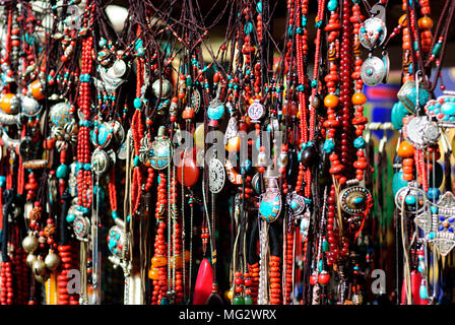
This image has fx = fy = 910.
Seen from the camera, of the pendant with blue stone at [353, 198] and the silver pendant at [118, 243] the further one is the silver pendant.
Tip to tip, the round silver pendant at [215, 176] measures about 1.5 inches.
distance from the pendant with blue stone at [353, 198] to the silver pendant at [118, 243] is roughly 12.3 inches
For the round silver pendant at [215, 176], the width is 0.7 inches.
